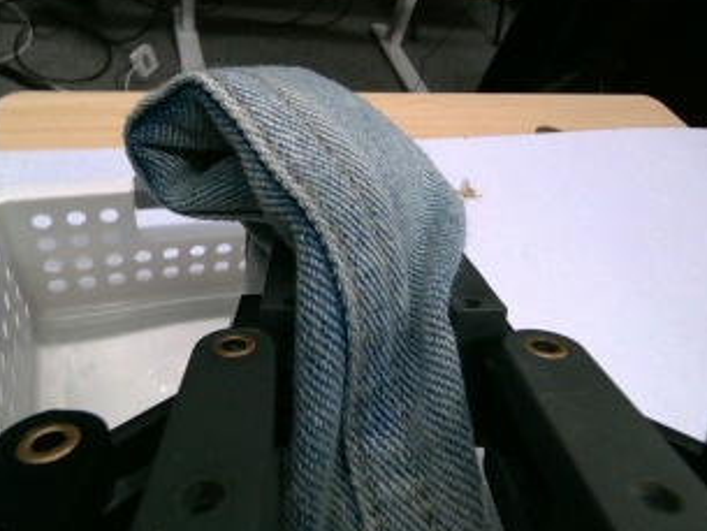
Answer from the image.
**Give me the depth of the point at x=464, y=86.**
Depth: 190 cm.

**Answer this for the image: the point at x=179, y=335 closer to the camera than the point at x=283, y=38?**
yes

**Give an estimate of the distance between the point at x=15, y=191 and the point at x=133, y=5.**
Around 187 cm.

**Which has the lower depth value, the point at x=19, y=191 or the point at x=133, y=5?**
Closer: the point at x=19, y=191

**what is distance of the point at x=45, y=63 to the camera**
Approximately 144 cm.

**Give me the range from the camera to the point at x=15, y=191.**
Roughly 22 cm from the viewpoint.

